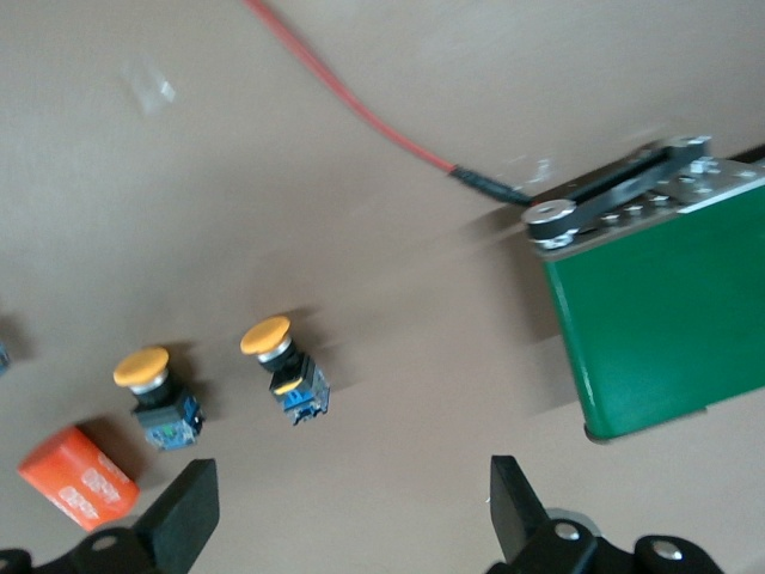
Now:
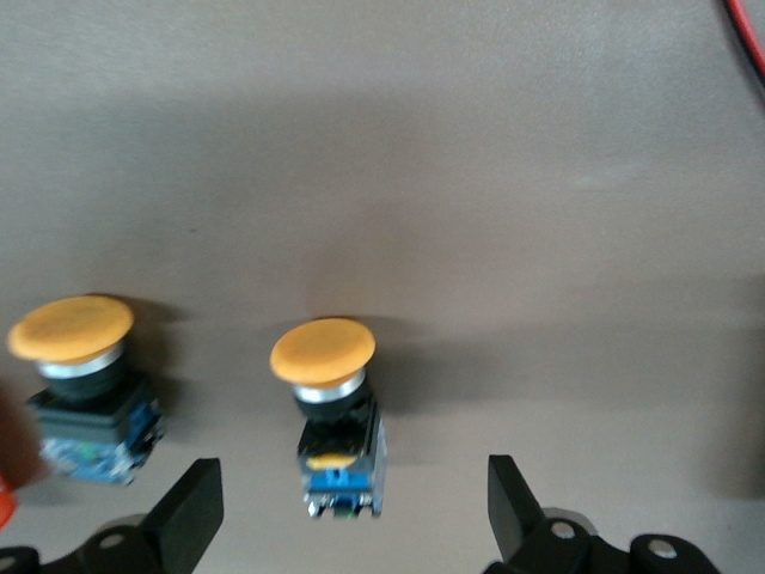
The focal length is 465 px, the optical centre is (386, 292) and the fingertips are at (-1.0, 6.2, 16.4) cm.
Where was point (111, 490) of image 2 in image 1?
[189, 450]
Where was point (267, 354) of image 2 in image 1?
[242, 349]
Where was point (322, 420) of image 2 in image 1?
[276, 370]
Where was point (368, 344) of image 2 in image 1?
[285, 323]
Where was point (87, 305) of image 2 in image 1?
[143, 353]
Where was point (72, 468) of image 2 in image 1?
[164, 442]
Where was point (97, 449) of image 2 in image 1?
[172, 426]
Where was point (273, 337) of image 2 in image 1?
[242, 339]
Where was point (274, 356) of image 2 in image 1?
[241, 345]
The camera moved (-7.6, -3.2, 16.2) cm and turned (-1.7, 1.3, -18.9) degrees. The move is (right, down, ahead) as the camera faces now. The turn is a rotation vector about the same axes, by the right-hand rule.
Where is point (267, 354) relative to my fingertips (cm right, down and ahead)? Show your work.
Same point in image 1: (242, 349)
Lens distortion: small
With the camera's turn undone = (242, 349) rotated by (1.7, -1.3, 18.9) degrees = (222, 284)
Disparity in y = 284 - 354 = -70 px
Pixels from centre = 284 - 292 = -8 px
Depth = (focal length * move down - pixels from centre * move ahead) / disparity = (465 * (-3.2) - (-8) * 16.2) / (-70) = (-1488 - (-129.6)) / (-70) = -1358.4 / (-70) = 19.4 cm
Right of the camera = (x - centre x) * depth / focal length = (267 - 386) * 19.4 / 465 = -5.0 cm
Down from the camera = (y - centre y) * depth / focal length = (354 - 292) * 19.4 / 465 = 2.6 cm
Offset = (right, down, depth) - fingertips = (-5.0, 2.6, 19.4) - (-1.0, 6.2, 16.4) = (-4.0, -3.6, 3.0) cm
If I closed now, would that point be between the fingertips? no
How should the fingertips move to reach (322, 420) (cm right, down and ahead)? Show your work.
Same point in image 1: (276, 370)
Lens distortion: small
With the camera's turn undone = (276, 370) rotated by (1.7, -1.3, 18.9) degrees = (248, 315)
Disparity in y = 315 - 420 = -105 px
Pixels from centre = 315 - 292 = 23 px
Depth = (focal length * move down - pixels from centre * move ahead) / disparity = (465 * (-3.2) - 23 * 16.2) / (-105) = (-1488 - 372.6) / (-105) = -1860.6 / (-105) = 17.7 cm
Right of the camera = (x - centre x) * depth / focal length = (322 - 386) * 17.7 / 465 = -2.4 cm
Down from the camera = (y - centre y) * depth / focal length = (420 - 292) * 17.7 / 465 = 4.9 cm
Offset = (right, down, depth) - fingertips = (-2.4, 4.9, 17.7) - (-1.0, 6.2, 16.4) = (-1.4, -1.3, 1.3) cm
If I closed now, would that point be between the fingertips? maybe
